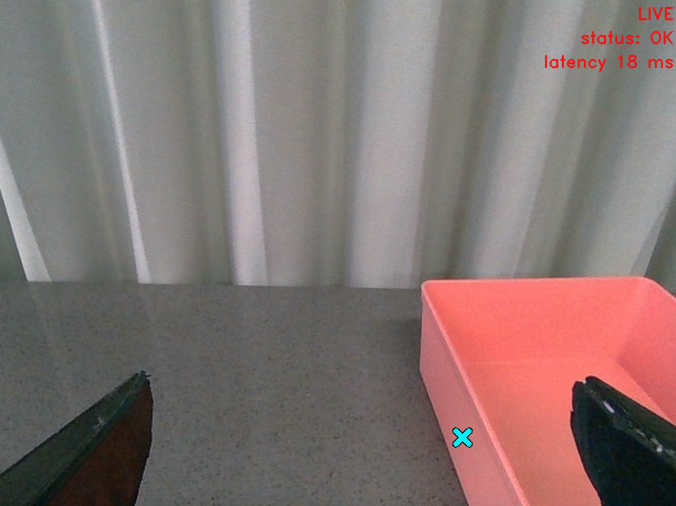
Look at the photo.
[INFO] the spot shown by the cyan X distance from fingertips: 331 mm
